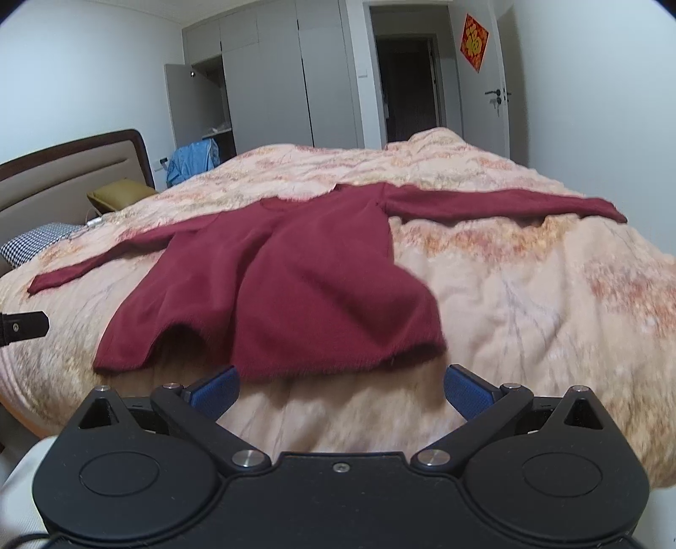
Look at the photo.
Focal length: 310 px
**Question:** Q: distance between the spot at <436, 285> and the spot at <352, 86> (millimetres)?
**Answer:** Just about 2884 millimetres.

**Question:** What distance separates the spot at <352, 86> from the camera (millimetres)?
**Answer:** 2482 millimetres from the camera.

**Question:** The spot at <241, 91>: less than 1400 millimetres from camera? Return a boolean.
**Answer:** false

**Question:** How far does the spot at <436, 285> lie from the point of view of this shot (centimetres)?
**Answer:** Roughly 28.6 centimetres.

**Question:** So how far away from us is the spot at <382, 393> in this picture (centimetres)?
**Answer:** I'd estimate 20.1 centimetres.

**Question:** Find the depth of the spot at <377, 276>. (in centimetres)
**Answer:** Looks like 25.5 centimetres.

